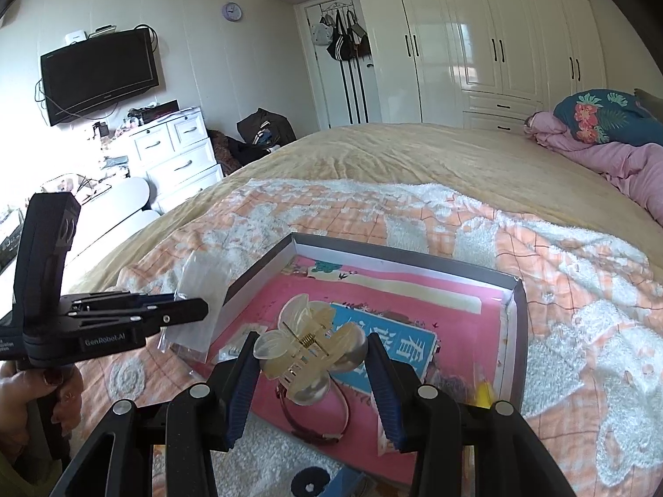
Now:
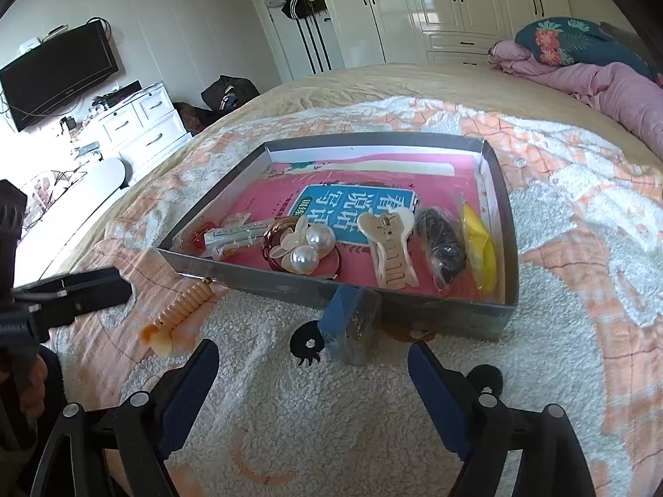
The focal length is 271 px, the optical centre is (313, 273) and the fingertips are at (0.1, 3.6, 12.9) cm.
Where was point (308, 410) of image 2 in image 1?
out of view
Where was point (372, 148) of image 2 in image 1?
[404, 267]
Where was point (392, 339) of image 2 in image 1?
[380, 496]
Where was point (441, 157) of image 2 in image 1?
[471, 289]
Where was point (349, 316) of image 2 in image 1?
[345, 495]
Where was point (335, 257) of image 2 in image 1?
[344, 411]
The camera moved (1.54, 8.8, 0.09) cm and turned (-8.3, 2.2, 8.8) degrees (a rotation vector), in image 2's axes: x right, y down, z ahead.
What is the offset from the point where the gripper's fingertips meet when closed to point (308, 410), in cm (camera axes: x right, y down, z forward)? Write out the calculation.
Match in image 1: out of view, so can't triangulate
Depth by eye ≈ 14.0 cm
Right of the camera ≈ -0.3 cm
Down from the camera ≈ 7.8 cm
From the fingertips = (right, down, depth) − fingertips = (-0.3, 7.8, 14.0) − (0.1, 3.6, 12.9) = (-0.4, 4.2, 1.1) cm
If I closed now, would that point be between the fingertips? no
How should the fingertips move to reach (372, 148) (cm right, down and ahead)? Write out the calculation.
Match in image 1: (404, 267)
Lens distortion: too large to triangulate
Depth by eye ≈ 30.5 cm
Right of the camera ≈ 7.3 cm
Down from the camera ≈ -15.5 cm
From the fingertips = (right, down, depth) − fingertips = (7.3, -15.5, 30.5) − (0.1, 3.6, 12.9) = (7.2, -19.1, 17.6) cm
If I closed now, would that point be between the fingertips? no
